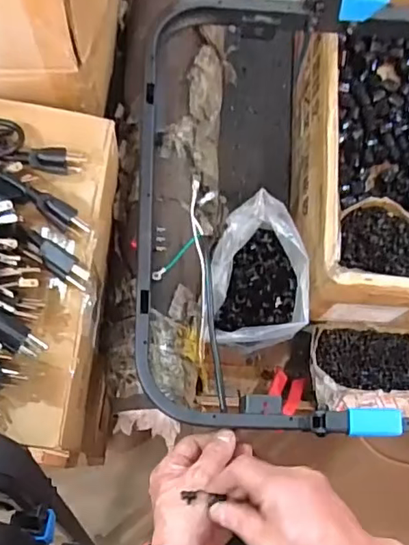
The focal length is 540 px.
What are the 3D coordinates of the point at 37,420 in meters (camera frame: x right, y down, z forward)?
(-0.156, 0.138, 0.480)

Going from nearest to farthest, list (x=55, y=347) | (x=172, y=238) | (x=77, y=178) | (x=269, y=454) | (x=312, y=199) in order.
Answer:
1. (x=55, y=347)
2. (x=77, y=178)
3. (x=172, y=238)
4. (x=312, y=199)
5. (x=269, y=454)

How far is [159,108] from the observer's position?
25.38 inches

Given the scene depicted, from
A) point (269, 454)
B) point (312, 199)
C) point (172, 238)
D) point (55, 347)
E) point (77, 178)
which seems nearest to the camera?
point (55, 347)

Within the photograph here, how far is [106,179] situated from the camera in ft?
1.891

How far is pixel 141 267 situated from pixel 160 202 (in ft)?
0.317

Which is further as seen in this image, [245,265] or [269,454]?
[269,454]

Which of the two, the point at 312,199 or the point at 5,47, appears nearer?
the point at 5,47

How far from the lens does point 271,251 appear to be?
2.491 ft

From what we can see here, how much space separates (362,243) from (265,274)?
148 millimetres

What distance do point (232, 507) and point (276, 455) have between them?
94.4 centimetres

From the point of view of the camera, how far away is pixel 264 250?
763mm

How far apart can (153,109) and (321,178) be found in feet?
0.717

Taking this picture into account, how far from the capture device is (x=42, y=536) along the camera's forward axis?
0.525 meters

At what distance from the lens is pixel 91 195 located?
0.562 m

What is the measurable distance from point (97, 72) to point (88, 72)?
34mm

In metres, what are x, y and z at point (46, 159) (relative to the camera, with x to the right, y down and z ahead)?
(-0.155, -0.105, 0.557)

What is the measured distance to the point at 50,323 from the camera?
1.694 feet

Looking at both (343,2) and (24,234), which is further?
(343,2)

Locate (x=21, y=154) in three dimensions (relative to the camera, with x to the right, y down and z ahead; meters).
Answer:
(-0.182, -0.111, 0.563)

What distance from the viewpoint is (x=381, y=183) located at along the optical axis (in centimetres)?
87.9

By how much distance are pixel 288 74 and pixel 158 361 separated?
568mm

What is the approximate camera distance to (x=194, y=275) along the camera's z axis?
2.096ft
